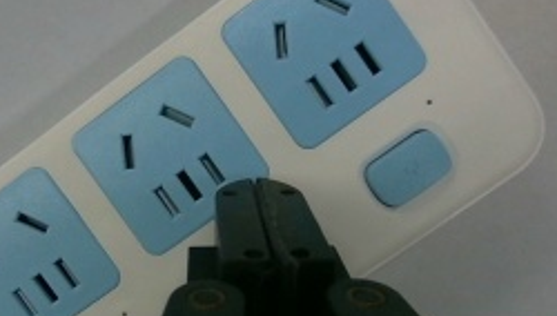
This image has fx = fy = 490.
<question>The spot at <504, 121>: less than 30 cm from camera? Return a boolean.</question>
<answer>true</answer>
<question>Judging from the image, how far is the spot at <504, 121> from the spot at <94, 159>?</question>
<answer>~9.2 cm</answer>
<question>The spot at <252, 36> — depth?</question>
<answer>~11.0 cm</answer>
